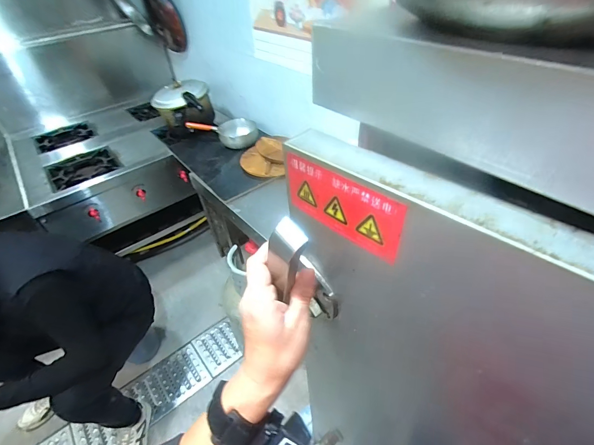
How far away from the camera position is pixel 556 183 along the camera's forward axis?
18.1 cm

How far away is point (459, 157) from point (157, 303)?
68.80 inches

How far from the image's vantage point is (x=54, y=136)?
189.0 cm

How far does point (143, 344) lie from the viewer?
1.61 metres

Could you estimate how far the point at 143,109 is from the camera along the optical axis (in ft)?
6.81

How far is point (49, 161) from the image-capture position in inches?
62.44

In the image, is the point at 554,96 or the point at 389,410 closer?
the point at 554,96

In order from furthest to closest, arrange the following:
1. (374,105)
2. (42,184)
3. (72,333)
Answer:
(42,184)
(72,333)
(374,105)

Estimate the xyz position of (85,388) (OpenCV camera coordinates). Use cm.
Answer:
(-72.3, 56.9, 109.7)

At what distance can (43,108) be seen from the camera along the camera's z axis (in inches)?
88.37

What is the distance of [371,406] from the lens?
1310mm

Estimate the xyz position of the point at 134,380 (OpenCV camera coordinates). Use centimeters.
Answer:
(-78.8, 76.8, 156.0)

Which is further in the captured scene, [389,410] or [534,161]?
[389,410]

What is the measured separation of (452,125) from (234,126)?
149.2cm

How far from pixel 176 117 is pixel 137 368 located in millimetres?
1250

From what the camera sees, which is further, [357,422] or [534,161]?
[357,422]

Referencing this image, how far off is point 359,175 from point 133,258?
2190 millimetres

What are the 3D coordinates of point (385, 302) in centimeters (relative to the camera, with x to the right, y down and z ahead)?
(37.1, 33.8, 134.7)

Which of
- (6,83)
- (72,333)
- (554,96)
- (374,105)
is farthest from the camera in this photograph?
(6,83)

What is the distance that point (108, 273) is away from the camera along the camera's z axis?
1174 millimetres

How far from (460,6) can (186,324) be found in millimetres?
1829

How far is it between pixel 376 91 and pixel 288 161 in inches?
3.63

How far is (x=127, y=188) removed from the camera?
1.62 metres
